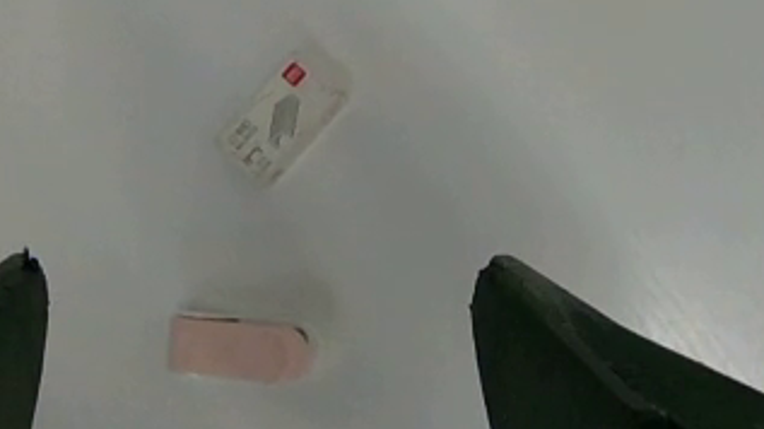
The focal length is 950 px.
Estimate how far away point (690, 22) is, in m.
0.38
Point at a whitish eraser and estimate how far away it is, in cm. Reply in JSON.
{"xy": [288, 116], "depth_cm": 41.3}
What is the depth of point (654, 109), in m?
0.38
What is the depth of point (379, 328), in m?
0.40
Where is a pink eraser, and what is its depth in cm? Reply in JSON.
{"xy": [244, 345], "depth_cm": 37.9}
